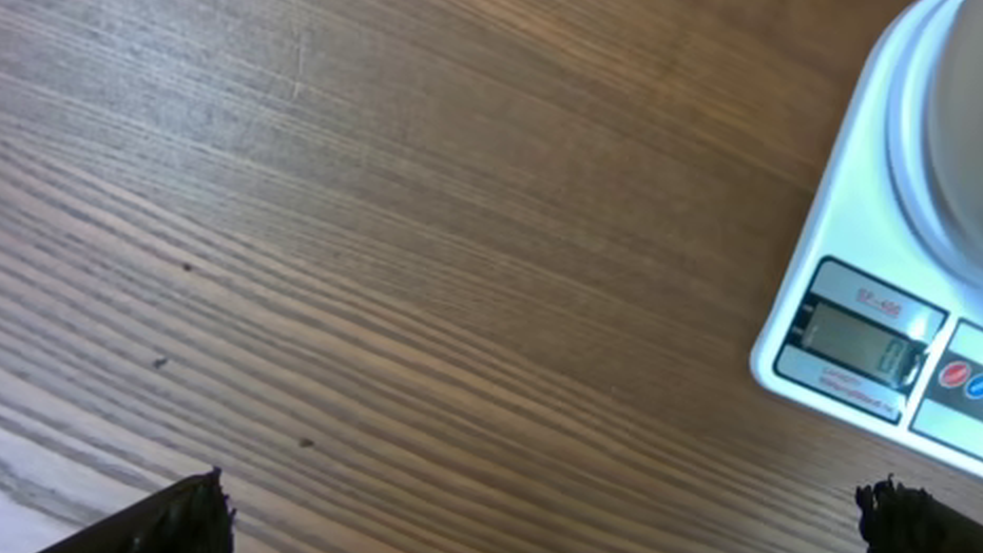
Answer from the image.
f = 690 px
(1) How far past the fingertips, in the pointing direction, is the display at pixel 844,338? (in meters)
Solution: 0.181m
(2) Are the gripper fingertips closer than 0.41m to the white scale at pixel 920,349?
Solution: Yes
(3) Looking at the image, how far left or right of the fingertips is the display at pixel 844,338? (in meters)
Solution: Right by 0.121m
